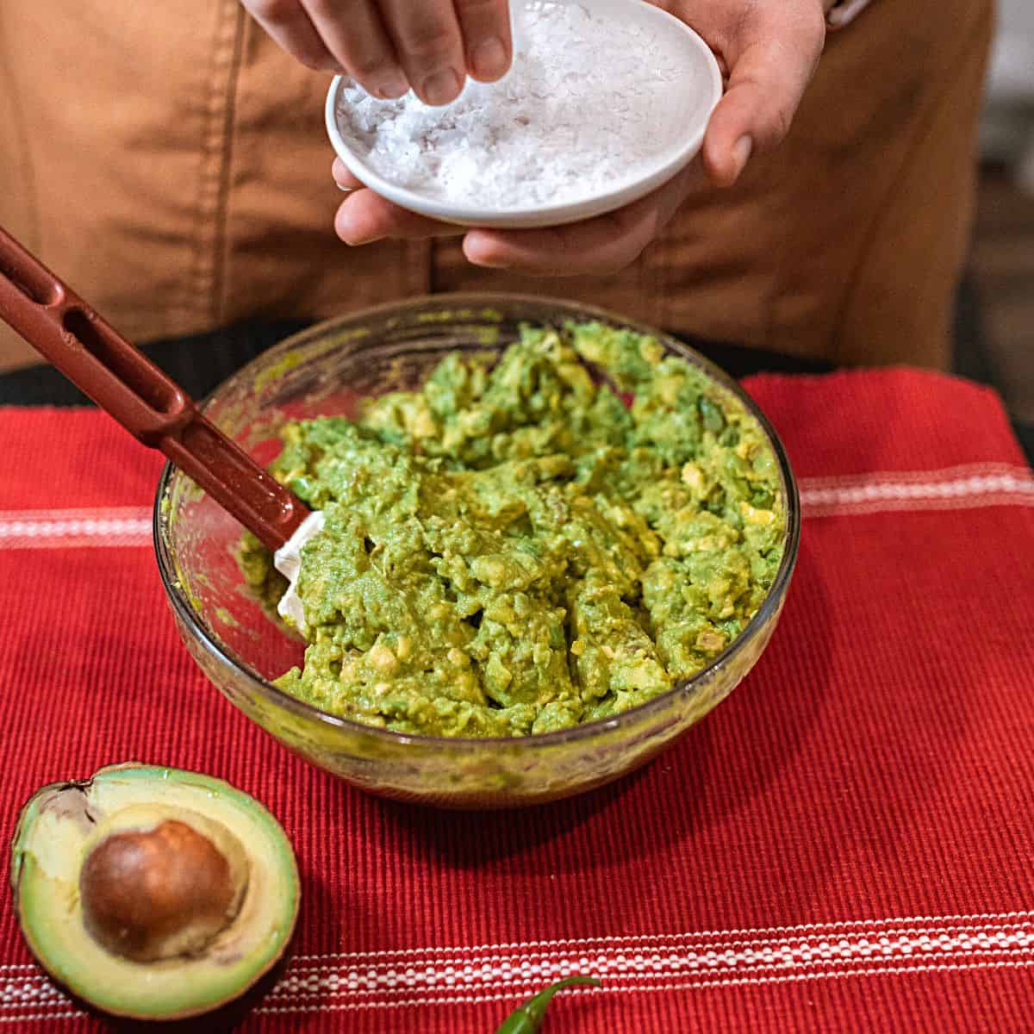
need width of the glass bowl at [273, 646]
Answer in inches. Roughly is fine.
7 inches
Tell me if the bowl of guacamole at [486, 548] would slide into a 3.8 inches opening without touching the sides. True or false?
false
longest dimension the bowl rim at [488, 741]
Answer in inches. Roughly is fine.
8 inches
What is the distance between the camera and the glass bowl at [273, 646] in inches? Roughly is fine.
24 inches
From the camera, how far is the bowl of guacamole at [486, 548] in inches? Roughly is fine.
23 inches
